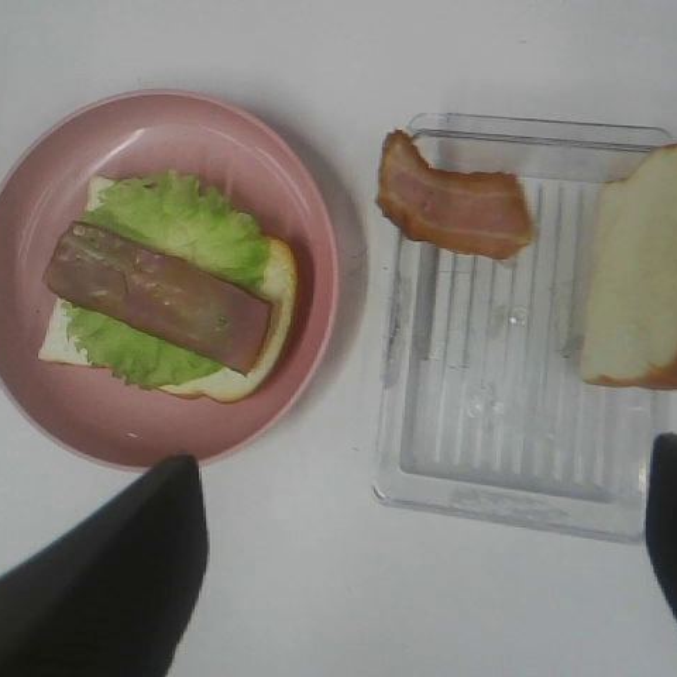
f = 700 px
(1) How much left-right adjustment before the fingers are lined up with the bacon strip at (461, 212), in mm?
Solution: 33 mm right
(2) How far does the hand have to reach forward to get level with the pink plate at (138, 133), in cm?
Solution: ~32.6 cm
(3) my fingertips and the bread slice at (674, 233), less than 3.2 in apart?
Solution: No
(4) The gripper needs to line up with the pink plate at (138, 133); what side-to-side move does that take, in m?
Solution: 0.153 m left
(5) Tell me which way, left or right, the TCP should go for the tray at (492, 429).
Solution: Right
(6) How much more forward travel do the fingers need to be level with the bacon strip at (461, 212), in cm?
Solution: ~28.2 cm
